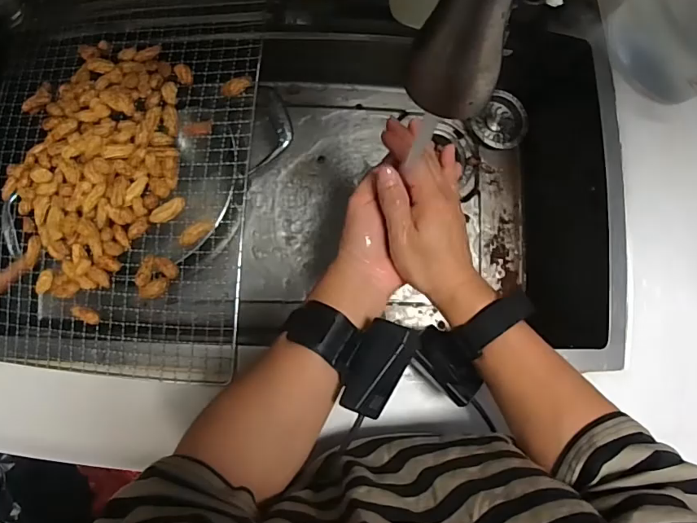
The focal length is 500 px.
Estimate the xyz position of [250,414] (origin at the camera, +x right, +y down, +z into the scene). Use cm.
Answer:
(-6.6, 10.1, 31.9)

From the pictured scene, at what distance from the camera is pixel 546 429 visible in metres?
0.315

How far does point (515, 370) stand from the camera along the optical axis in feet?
1.099

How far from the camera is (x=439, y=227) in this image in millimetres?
369

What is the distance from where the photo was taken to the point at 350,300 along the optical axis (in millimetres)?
382

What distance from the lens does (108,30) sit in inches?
17.75

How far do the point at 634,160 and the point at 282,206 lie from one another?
436 millimetres

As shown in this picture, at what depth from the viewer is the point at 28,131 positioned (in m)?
0.432

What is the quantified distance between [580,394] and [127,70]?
1.614 feet

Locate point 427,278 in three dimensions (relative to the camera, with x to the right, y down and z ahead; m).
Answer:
(0.059, 0.013, 0.375)

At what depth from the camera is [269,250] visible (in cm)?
63.8

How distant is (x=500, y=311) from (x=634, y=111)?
0.326 meters

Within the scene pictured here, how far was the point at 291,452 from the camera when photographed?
1.091ft

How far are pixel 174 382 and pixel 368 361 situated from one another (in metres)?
0.199

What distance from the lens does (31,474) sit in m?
0.470

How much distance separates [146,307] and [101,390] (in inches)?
3.64

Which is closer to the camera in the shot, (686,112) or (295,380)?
(295,380)

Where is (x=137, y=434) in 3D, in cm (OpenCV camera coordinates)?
(-20.1, 16.1, 42.5)

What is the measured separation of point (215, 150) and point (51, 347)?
0.297 meters
